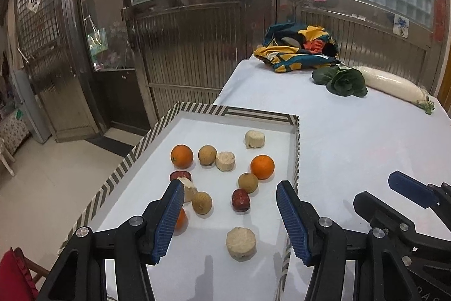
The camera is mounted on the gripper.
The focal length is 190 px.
If the true camera distance of the white radish were mistakenly recorded as the distance of the orange @ (x=262, y=165), would the recorded value for the orange @ (x=262, y=165) be too low or too high?
(A) too high
(B) too low
(A)
Which way, left or right, should the robot turn its wrist to bring the white radish to the middle of the picture?
(A) right
(B) left
(A)
A pointer held at the white radish should indicate the orange @ (x=262, y=165). Which way in the image does it aim horizontally, left or right?
(A) right
(B) left
(B)
For which would a laser rangefinder at the camera measure a shorter light flight time: the orange @ (x=262, y=165) or the white radish?
(A) the orange
(B) the white radish
(A)
